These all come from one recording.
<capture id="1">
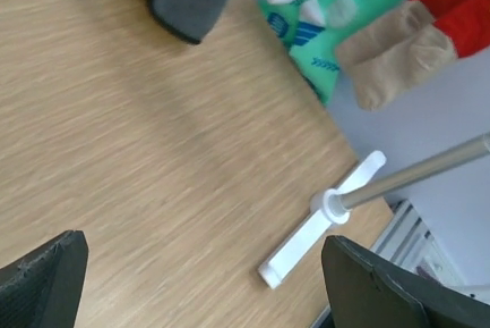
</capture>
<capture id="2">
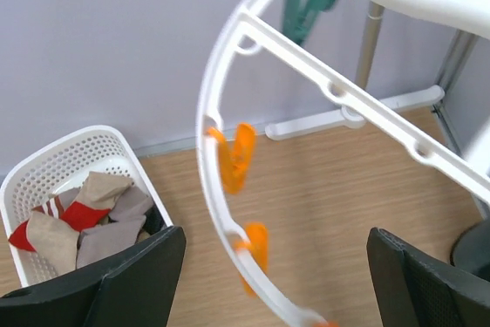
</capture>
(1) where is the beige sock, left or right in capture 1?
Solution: right
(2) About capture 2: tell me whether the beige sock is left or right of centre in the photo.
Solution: left
